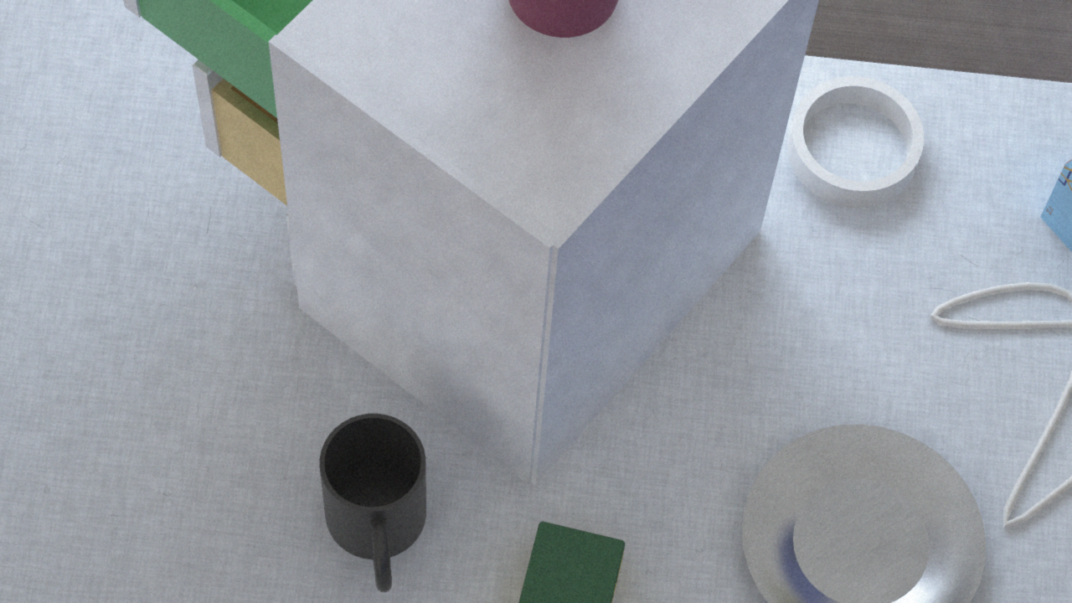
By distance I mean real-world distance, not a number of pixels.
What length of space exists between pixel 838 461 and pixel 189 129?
19.73 inches

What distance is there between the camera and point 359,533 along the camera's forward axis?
4.948ft

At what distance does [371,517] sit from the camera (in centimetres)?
148.1

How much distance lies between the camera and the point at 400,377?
158.9 cm

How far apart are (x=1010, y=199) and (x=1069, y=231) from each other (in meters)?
0.051

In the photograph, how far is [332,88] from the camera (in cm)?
131.8

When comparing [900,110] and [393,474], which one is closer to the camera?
[393,474]

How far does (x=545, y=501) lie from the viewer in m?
1.570

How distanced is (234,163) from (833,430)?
424 millimetres

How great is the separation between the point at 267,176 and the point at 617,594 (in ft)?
1.129

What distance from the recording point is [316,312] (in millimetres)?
1609

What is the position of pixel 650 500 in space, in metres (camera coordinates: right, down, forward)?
(0.074, 0.129, 1.573)

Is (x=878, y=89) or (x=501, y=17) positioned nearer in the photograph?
(x=501, y=17)

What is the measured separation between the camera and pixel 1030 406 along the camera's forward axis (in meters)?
1.612

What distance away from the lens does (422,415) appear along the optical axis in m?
1.593

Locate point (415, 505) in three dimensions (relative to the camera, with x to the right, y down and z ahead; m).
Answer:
(-0.074, 0.126, 1.501)

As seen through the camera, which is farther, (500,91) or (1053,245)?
(1053,245)
